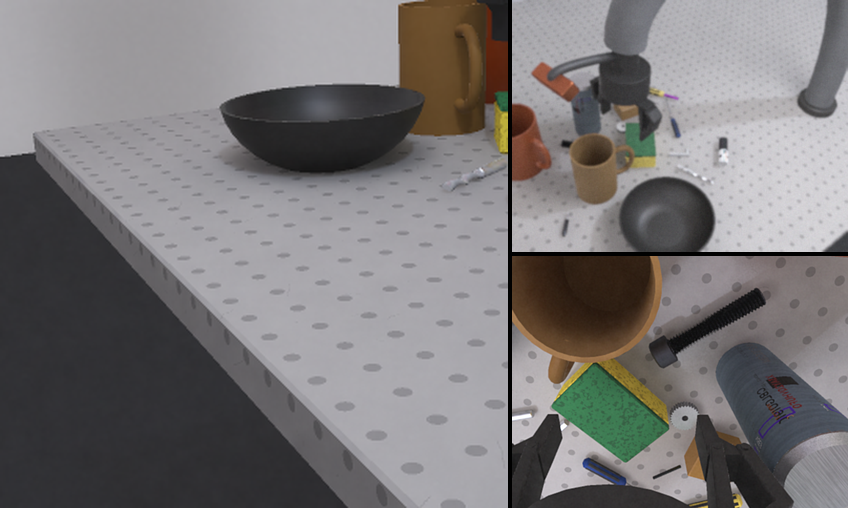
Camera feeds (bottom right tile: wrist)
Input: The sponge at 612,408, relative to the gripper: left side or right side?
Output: Left
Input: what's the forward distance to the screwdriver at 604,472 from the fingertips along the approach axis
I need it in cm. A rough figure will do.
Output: 7 centimeters
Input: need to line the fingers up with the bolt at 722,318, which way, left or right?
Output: Right
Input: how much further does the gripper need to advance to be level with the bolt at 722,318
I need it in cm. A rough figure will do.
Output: 7 centimeters
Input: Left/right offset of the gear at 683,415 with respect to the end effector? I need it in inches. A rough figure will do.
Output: 2 inches to the right
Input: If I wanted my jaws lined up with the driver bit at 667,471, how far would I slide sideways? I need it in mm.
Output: 36 millimeters to the right
